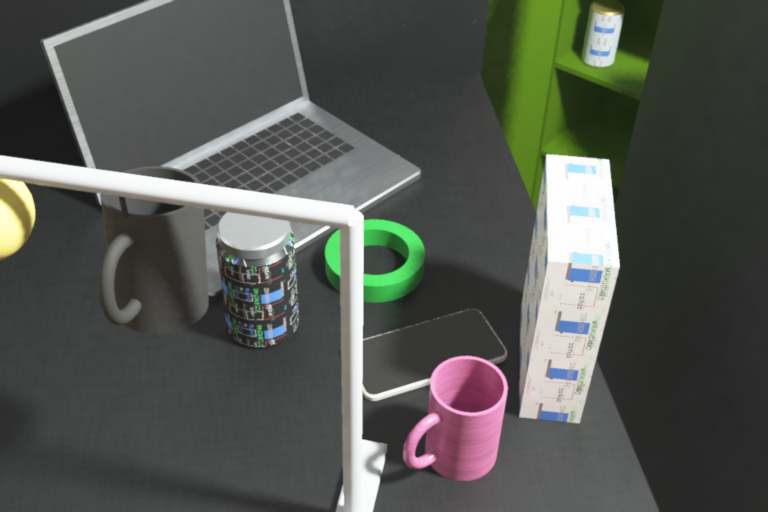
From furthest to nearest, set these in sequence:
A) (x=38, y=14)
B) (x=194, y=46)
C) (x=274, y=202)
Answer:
(x=38, y=14) > (x=194, y=46) > (x=274, y=202)

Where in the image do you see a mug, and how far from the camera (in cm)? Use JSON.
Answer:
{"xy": [459, 432], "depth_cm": 80.9}

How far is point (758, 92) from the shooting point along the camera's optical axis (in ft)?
3.769

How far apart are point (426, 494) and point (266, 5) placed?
66.1 cm

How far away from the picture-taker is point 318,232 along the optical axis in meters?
1.088

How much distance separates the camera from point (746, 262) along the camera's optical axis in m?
1.210

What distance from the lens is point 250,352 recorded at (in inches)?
37.98

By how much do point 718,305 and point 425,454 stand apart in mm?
628

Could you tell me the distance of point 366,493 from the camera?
83.0cm

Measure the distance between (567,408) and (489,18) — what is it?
1.060m

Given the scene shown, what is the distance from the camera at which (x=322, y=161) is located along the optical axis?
118.7 centimetres

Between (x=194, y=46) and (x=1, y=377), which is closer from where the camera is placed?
(x=1, y=377)

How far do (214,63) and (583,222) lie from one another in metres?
0.563

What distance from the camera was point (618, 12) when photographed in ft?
6.031

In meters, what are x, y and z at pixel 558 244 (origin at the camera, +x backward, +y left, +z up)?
(-0.787, -0.144, 0.010)

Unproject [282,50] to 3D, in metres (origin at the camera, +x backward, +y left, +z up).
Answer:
(-1.235, 0.132, 0.268)

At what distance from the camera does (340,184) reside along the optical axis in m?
1.154

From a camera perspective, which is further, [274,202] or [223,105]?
[223,105]

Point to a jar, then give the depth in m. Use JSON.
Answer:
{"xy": [258, 278], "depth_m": 0.899}
